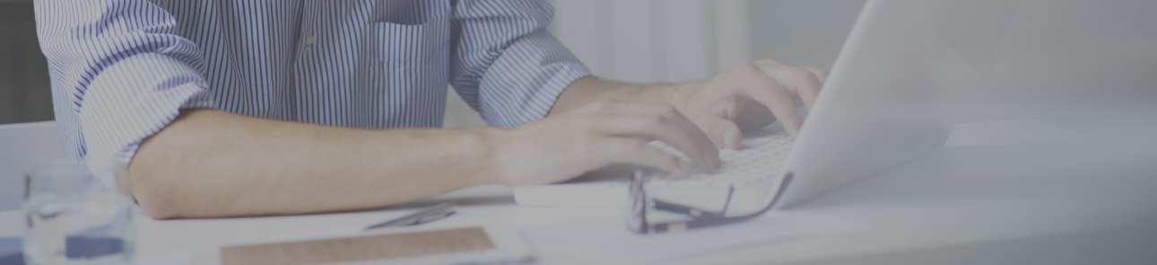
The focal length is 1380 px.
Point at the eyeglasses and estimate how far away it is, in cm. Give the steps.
Pixel: (694, 214)
Opposite edges: (627, 211), (770, 208)
Span in the image = sqrt((770 - 627)^2 + (211 - 208)^2) = 143 px
Physical span: about 12.0 cm
Depth = focal length * physical span / span in the image = 1380 * 12.0 / 143 = 115.8 cm
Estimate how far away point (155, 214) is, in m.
1.380
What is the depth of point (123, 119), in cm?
143.8
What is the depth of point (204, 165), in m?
1.410
